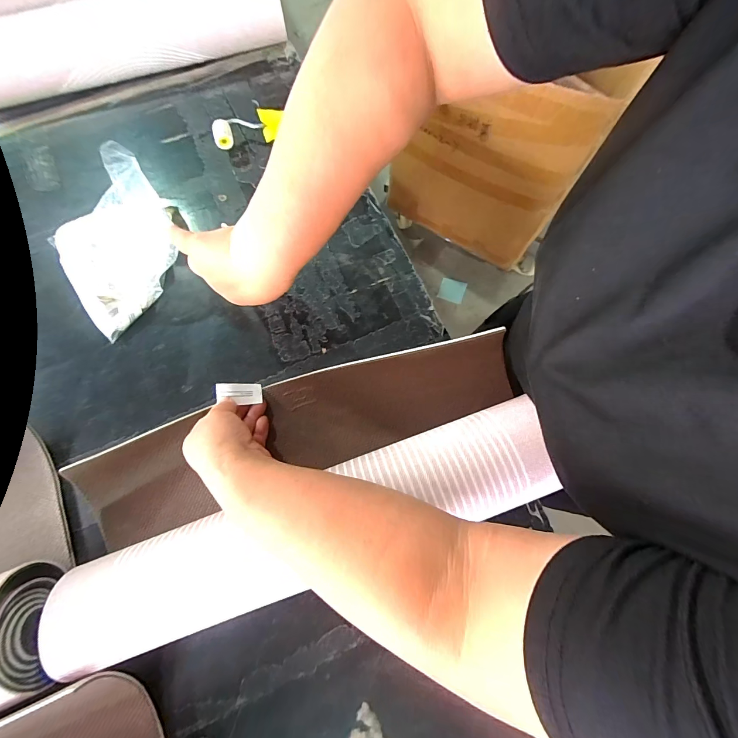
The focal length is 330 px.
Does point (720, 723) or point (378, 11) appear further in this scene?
point (378, 11)

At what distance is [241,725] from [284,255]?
45.3 cm

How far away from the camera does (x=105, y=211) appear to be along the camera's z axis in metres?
0.440

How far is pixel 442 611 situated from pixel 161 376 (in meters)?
0.404

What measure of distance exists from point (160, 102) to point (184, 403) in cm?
51.0

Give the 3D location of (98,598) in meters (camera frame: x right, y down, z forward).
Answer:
(-0.237, 0.201, 0.292)

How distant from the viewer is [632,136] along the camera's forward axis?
0.586ft

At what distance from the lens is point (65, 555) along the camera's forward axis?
1.215 feet

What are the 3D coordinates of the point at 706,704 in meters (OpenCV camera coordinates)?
(0.116, 0.116, 0.115)

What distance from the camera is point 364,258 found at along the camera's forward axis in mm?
460

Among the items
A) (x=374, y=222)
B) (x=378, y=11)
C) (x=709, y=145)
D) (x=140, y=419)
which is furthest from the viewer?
(x=374, y=222)

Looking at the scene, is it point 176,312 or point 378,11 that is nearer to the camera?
point 378,11

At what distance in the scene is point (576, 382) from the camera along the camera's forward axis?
0.667ft

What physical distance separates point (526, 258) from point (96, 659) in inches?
59.73

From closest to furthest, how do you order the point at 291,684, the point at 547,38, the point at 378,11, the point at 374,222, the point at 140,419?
the point at 547,38, the point at 378,11, the point at 291,684, the point at 140,419, the point at 374,222

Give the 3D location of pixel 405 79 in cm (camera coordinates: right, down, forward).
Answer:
(2.3, -18.7, 21.6)

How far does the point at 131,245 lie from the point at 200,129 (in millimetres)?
242

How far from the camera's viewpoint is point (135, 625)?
11.71 inches

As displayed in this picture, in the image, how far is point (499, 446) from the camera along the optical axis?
0.317 meters

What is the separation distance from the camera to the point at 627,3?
149 millimetres

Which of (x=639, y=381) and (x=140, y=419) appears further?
(x=140, y=419)

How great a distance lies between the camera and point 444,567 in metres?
0.209

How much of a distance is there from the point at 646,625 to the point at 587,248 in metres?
0.191
